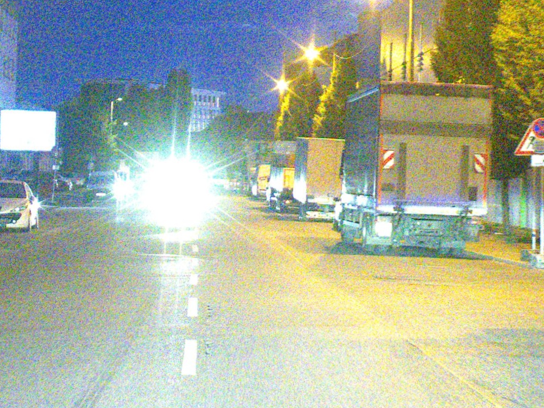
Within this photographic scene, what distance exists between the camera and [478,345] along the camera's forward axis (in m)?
16.6

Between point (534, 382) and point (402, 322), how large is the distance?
525 cm

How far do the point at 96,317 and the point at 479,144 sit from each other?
21241mm

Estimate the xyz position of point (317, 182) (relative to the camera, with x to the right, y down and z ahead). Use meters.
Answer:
(1.81, -0.87, 70.22)

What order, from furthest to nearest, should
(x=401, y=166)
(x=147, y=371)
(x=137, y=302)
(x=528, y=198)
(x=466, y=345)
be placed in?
(x=528, y=198) → (x=401, y=166) → (x=137, y=302) → (x=466, y=345) → (x=147, y=371)

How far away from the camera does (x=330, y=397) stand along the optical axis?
12.7 meters

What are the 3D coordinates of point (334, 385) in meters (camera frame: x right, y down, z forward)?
(0.47, 1.37, 13.26)

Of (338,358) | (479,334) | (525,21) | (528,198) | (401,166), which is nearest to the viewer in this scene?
(338,358)

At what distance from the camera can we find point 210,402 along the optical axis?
12.3 meters

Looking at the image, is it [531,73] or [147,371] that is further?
[531,73]

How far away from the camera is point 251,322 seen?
734 inches

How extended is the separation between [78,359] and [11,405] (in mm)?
3053

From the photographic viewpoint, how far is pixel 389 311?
20.5 metres

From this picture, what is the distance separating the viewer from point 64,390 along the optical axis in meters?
12.8

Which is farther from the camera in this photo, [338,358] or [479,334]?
[479,334]

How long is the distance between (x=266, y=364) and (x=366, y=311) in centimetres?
580

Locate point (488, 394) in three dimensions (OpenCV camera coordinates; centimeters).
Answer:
(160, 140, 1287)

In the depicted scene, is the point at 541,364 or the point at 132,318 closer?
the point at 541,364

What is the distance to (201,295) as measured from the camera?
2262cm

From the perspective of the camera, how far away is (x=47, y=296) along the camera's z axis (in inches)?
879

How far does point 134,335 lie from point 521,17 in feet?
94.7

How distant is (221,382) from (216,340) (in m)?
3.30

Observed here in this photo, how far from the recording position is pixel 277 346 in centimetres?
1627
